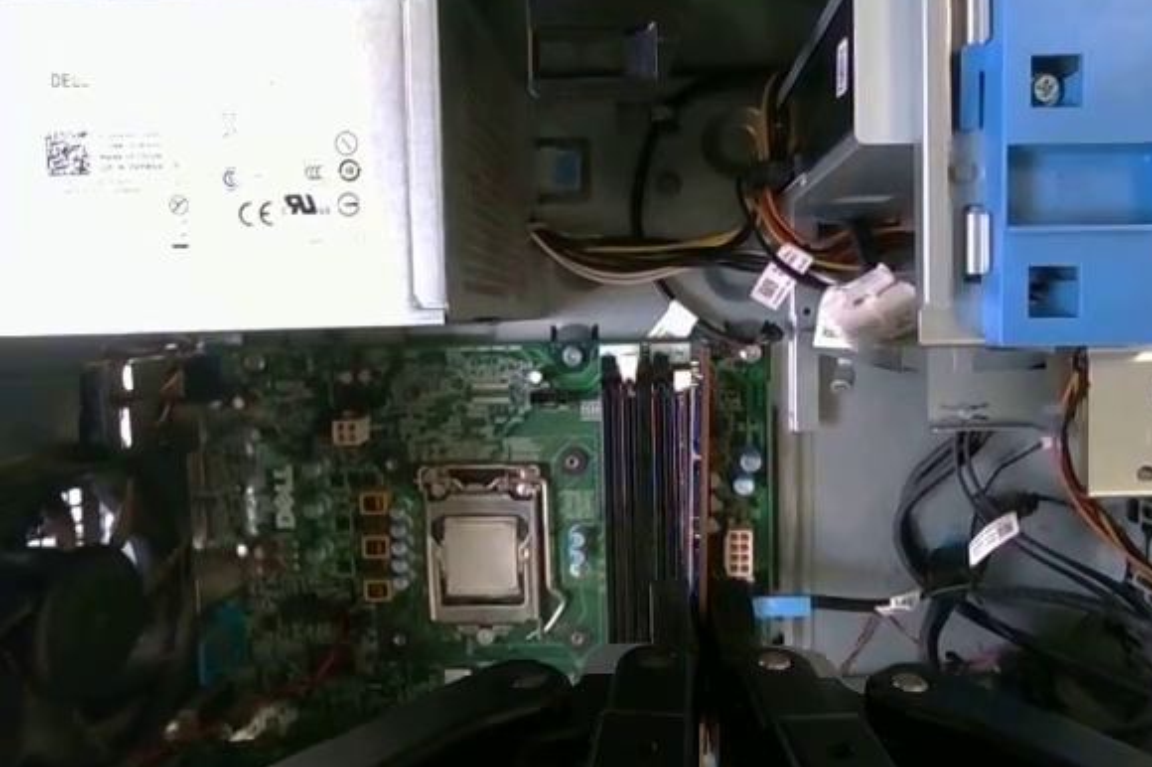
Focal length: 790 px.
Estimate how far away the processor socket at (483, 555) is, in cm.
32.9
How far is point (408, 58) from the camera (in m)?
0.174
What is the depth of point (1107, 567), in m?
0.332
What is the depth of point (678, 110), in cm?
32.2
